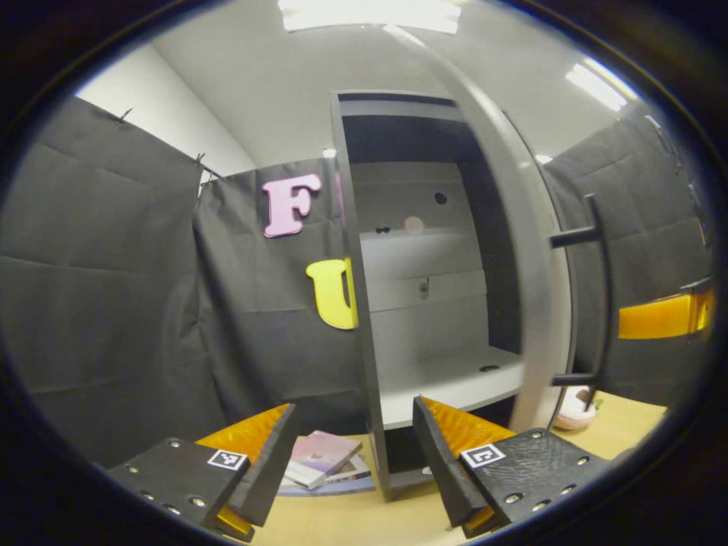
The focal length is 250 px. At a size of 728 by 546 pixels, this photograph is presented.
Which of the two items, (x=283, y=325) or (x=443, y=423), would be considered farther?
(x=283, y=325)

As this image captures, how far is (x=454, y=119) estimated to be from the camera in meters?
0.392

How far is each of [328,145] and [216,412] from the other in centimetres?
316.5

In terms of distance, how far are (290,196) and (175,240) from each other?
573 mm

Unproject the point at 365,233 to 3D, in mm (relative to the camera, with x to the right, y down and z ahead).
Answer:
(4, -114, 619)

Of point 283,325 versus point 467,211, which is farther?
point 283,325

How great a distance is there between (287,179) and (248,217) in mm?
281

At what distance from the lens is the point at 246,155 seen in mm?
2304

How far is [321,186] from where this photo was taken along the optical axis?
3.437 feet

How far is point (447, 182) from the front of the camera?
65.3 cm

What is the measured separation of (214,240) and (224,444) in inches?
43.32

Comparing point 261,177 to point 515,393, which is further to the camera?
point 261,177

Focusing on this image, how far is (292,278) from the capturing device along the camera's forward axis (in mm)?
943

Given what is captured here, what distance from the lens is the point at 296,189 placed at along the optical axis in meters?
1.045

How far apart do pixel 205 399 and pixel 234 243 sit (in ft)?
2.524

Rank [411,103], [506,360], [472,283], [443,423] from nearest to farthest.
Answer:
[443,423] → [411,103] → [506,360] → [472,283]

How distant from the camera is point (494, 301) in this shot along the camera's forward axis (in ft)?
1.944

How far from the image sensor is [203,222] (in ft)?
3.156

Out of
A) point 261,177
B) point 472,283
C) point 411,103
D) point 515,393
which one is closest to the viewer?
point 515,393

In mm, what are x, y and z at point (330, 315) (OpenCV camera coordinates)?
(-125, 179, 890)

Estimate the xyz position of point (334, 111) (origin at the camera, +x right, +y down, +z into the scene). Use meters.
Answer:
(-0.045, -0.325, 0.337)

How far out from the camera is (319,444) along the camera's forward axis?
532 millimetres

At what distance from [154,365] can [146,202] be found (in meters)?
0.716
